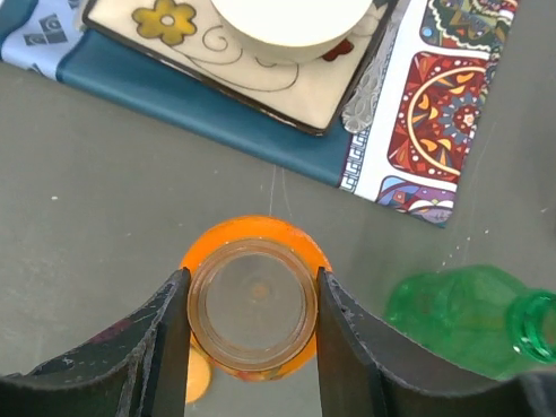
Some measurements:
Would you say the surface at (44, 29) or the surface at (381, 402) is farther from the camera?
The surface at (44, 29).
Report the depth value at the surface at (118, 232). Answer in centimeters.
Approximately 32.7 cm.
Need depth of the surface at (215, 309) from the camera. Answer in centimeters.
Approximately 13.8 cm.
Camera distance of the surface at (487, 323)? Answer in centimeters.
Approximately 20.6 cm.
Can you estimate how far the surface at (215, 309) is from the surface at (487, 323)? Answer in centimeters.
Approximately 13.8 cm.
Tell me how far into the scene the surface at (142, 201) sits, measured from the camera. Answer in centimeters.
Approximately 33.3 cm.
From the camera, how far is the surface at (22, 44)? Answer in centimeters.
Approximately 33.6 cm.
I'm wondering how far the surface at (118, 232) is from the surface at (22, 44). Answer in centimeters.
Approximately 16.3 cm.
